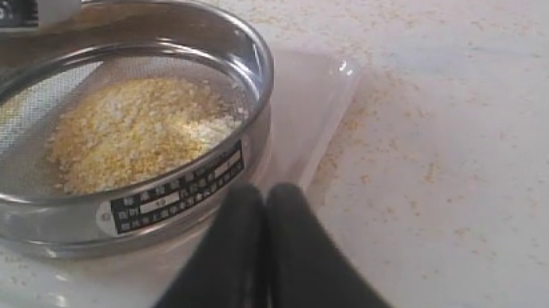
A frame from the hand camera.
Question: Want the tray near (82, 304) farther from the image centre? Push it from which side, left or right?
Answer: right

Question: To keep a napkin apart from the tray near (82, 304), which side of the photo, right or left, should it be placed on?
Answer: right

